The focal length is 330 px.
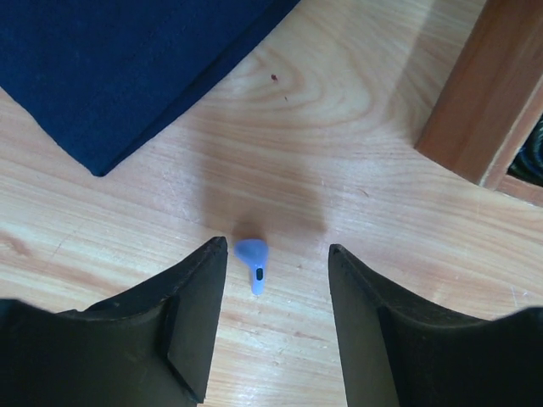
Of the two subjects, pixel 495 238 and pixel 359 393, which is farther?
pixel 495 238

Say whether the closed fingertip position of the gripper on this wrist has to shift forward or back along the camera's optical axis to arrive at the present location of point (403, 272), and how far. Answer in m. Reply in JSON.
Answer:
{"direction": "forward", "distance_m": 0.024}

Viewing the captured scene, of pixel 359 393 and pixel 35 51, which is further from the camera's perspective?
pixel 35 51

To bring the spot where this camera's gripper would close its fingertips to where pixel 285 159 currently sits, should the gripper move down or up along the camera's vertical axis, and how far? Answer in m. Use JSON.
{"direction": "up", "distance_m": 0.039}

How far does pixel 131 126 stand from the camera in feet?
0.443

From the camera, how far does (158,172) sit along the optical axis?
147 millimetres

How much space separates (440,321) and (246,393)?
0.574 feet

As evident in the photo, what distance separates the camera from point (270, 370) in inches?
7.74

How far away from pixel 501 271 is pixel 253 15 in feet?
0.578

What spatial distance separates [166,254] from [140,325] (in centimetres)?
10.9

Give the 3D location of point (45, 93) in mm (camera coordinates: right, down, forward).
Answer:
(-92, -45, 129)

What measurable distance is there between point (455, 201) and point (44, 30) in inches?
7.33

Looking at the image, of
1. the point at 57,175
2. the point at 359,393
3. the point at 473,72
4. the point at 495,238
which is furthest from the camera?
the point at 495,238

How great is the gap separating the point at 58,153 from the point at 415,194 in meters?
0.162

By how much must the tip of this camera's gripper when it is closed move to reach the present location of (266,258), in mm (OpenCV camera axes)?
(-4, 7, 16)

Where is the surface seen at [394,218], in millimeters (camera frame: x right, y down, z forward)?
(57, 6, 161)

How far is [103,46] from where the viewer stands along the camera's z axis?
0.401 feet

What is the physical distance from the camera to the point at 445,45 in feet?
0.434

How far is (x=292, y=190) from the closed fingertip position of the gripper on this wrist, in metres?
0.027

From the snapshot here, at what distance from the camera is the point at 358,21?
12.8cm

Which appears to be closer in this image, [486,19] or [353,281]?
[353,281]

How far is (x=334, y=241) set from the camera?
165 millimetres

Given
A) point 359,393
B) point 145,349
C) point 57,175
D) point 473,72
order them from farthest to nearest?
point 57,175 → point 473,72 → point 359,393 → point 145,349

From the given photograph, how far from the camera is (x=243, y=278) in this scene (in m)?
0.171

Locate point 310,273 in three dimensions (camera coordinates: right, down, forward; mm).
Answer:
(17, 35, 171)

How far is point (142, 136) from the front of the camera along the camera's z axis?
0.139 m

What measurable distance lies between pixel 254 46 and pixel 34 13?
0.079 metres
